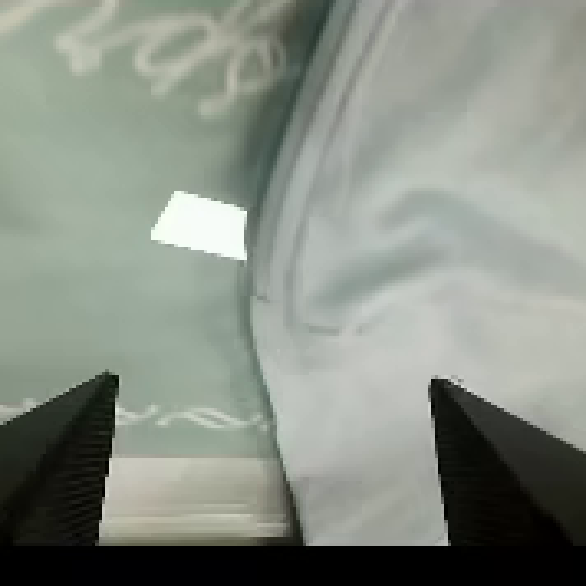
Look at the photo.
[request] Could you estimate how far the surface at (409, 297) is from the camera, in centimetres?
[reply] 24.2 cm
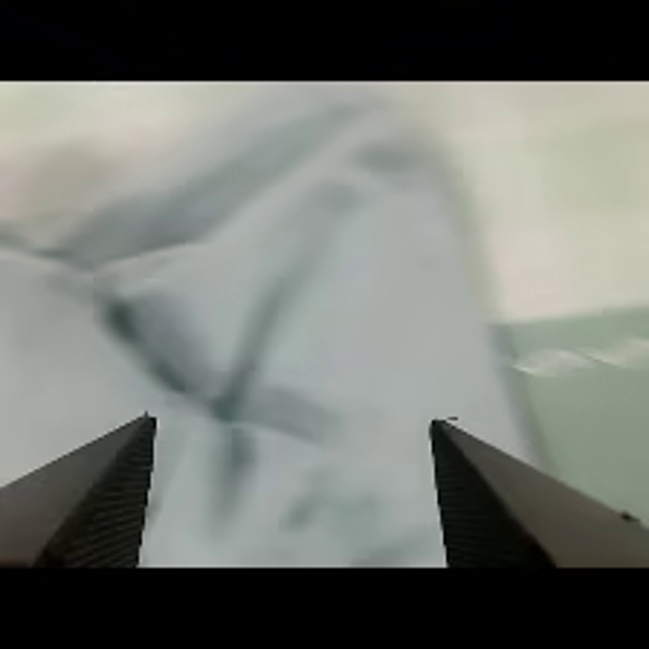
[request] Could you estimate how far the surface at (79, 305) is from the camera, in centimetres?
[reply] 32.1 cm
